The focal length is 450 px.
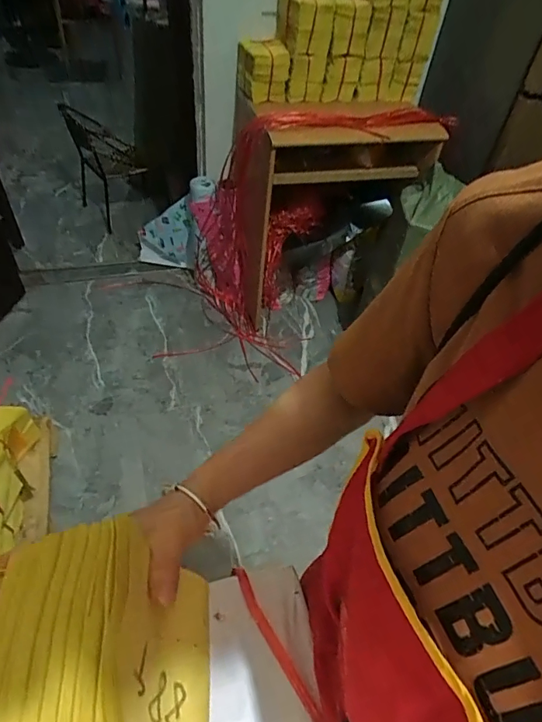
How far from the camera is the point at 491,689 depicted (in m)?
0.187

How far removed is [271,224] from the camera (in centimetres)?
170.2

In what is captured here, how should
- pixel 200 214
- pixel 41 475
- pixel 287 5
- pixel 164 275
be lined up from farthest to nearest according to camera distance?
pixel 164 275 → pixel 200 214 → pixel 287 5 → pixel 41 475

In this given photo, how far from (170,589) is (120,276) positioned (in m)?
2.136

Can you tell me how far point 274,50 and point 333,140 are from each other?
39.8cm

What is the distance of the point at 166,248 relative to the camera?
219.6 cm

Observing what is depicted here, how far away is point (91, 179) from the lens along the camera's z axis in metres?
2.316

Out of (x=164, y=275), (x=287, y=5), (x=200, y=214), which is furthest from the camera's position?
(x=164, y=275)

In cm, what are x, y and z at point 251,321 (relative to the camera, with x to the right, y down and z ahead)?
(-9.7, -19.5, 222.1)

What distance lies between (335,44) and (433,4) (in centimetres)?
37.7

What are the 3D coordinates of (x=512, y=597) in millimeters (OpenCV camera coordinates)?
(98, 96, 185)

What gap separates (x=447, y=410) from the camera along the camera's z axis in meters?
0.221

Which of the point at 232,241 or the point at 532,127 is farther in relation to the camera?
the point at 232,241

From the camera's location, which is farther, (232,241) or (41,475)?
(232,241)

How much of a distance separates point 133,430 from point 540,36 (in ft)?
5.887

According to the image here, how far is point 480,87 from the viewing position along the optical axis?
1533 mm

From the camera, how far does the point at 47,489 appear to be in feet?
4.485

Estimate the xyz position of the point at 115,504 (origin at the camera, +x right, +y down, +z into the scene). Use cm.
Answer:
(-48.4, 44.5, 141.2)

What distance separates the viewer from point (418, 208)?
1525mm

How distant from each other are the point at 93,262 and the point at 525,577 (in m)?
2.326

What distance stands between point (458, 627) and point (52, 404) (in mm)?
1644

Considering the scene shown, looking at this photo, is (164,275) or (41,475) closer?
(41,475)

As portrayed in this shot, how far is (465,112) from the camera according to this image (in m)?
1.537
